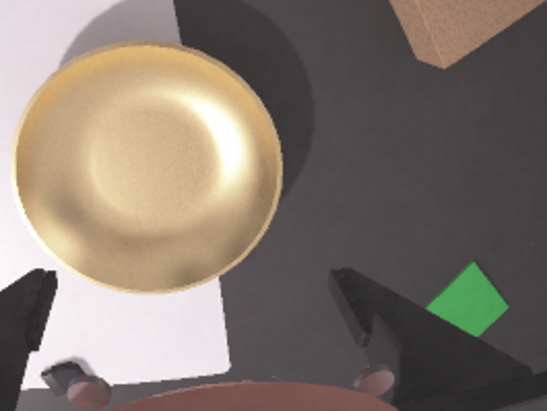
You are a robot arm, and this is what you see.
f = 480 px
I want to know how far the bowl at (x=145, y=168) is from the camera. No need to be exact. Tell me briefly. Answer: The bowl at (x=145, y=168) sits about 28 centimetres away.
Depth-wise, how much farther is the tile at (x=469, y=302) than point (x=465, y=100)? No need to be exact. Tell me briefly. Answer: 8 centimetres farther.
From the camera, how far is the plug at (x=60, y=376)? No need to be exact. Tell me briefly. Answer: Approximately 33 centimetres.
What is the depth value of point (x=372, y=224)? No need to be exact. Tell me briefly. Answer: 33 centimetres, roughly.
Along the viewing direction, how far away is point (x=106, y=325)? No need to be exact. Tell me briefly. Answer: Somewhere near 33 centimetres.
